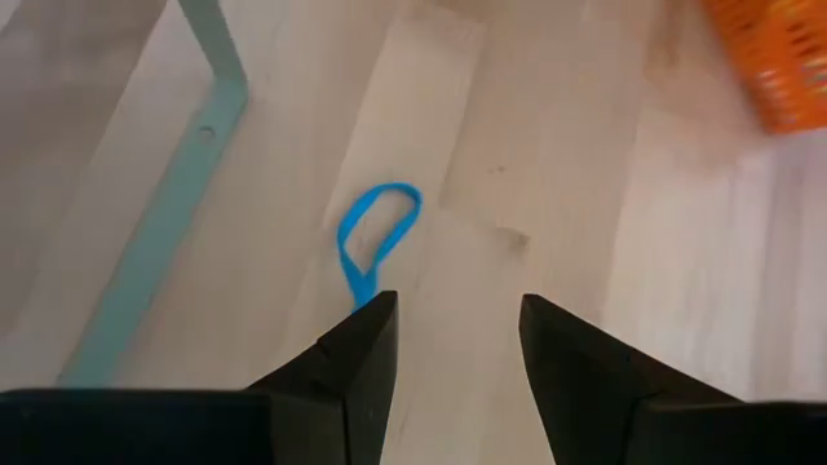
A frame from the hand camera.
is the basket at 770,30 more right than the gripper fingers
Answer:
Yes
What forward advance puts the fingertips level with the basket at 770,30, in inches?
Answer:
Around 6.4 in
